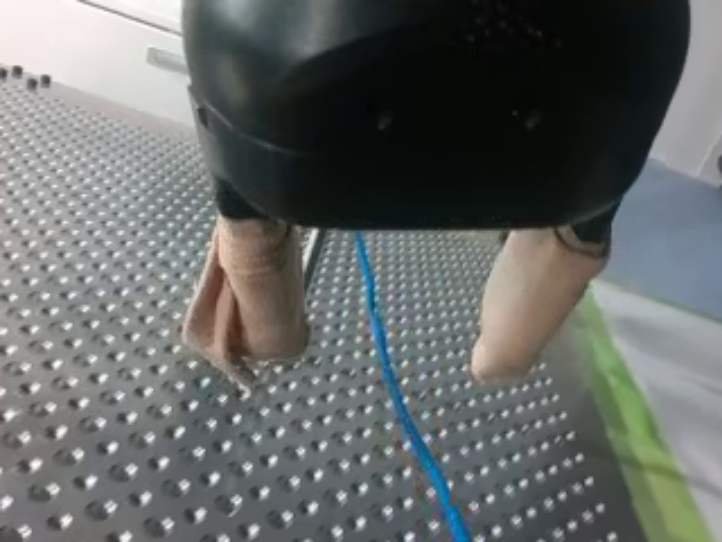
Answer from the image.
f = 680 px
Seen from the camera, the spot at pixel (x=673, y=500) lies at a depth of 36.0 centimeters.
The spot at pixel (x=678, y=409) sits 47.5 centimeters from the camera.
The spot at pixel (x=111, y=30) sits 113.4 centimeters from the camera.
From where the picture was taken, the spot at pixel (x=1, y=378) is about 27.4 centimeters away.
Looking through the camera, the spot at pixel (x=89, y=46) is about 114.0 centimeters away.
Of the spot at pixel (x=720, y=71) and the spot at pixel (x=696, y=455), the more remote from the camera is the spot at pixel (x=720, y=71).
